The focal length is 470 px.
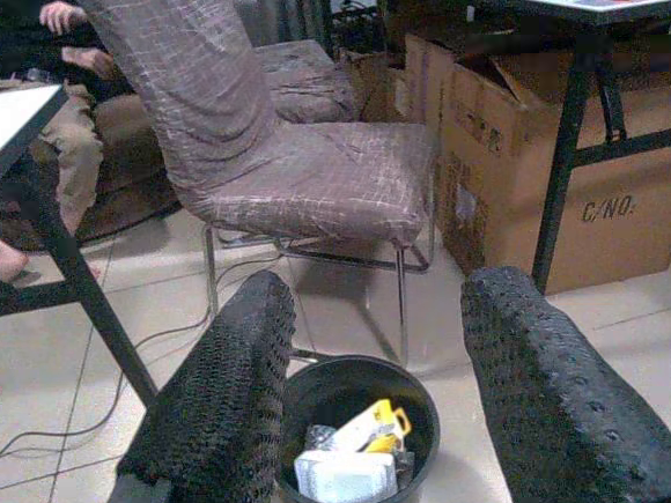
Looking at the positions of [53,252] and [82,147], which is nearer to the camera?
[53,252]

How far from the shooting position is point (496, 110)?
0.931 metres

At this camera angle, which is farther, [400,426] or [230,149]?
[230,149]

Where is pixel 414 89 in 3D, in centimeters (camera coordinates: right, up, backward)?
(22.6, 46.1, -134.8)

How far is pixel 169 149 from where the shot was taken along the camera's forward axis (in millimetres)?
825

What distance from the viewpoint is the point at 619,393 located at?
60 mm

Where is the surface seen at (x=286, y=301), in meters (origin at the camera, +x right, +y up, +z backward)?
(-0.010, -0.010, -0.096)

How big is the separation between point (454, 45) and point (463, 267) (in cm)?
54.3

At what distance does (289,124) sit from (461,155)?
1.351 ft

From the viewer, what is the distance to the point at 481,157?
102.2 centimetres

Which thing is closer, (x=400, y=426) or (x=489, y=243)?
(x=400, y=426)

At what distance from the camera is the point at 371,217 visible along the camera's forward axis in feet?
2.554

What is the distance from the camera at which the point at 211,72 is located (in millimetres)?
917

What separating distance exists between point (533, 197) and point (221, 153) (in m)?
0.626

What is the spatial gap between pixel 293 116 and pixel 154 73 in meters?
0.454

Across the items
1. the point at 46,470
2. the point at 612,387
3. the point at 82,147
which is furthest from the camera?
the point at 82,147

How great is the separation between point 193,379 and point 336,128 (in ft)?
3.378

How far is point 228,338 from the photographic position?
0.072 metres

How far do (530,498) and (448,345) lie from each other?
3.345 ft

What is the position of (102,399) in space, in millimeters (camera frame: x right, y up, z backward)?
(-510, -325, -1026)

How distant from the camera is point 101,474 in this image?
89.7 centimetres

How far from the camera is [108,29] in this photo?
0.734 metres

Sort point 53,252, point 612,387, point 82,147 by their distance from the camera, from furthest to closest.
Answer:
point 82,147 → point 53,252 → point 612,387
